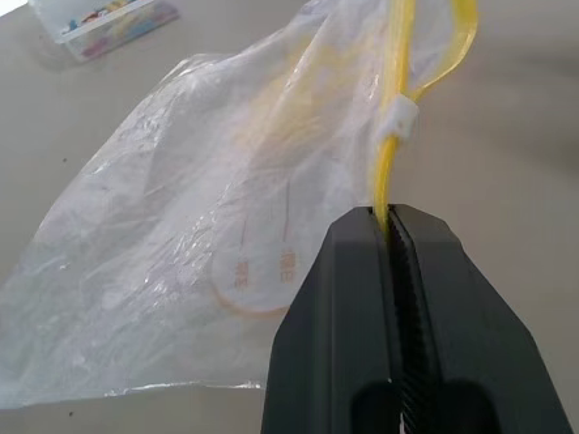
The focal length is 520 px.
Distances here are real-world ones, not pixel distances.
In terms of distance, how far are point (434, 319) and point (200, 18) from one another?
371 millimetres

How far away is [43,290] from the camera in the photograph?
0.21 meters

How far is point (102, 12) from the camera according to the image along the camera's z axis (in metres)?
0.42

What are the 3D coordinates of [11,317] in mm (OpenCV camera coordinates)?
(-108, 39, 212)

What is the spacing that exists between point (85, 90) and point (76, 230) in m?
0.16

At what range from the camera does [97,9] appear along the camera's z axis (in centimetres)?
42.2

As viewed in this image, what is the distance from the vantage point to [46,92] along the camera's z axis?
14.44 inches

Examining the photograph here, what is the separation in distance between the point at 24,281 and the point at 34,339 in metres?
0.03

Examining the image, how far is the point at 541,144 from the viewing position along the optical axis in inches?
7.94

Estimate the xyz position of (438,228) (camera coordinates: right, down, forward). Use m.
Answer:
(0.024, 0.002, 0.082)

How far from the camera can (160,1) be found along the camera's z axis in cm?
39.2

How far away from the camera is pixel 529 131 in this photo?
0.21 meters

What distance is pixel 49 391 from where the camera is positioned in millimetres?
184

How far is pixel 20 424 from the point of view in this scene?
0.18 metres

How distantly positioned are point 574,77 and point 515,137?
2.03 inches

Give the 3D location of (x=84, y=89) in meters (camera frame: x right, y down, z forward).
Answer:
(-0.138, -0.086, 0.353)
